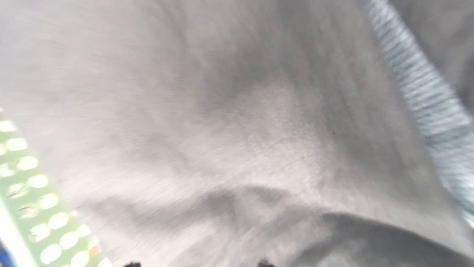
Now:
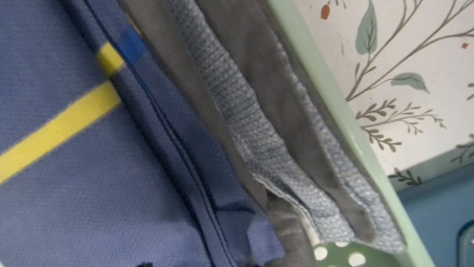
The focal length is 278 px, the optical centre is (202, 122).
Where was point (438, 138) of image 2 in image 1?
out of view
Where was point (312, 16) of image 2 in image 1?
out of view
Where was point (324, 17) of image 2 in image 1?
out of view
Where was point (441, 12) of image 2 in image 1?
out of view
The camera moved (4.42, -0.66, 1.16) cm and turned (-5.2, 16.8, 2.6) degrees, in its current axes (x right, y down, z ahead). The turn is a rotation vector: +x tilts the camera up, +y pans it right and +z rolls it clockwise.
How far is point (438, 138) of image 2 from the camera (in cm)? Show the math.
In image 1: out of view, so can't triangulate
Estimated depth ≈ 19.6 cm
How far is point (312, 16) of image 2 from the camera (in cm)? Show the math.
In image 1: out of view, so can't triangulate
Estimated depth ≈ 18.0 cm
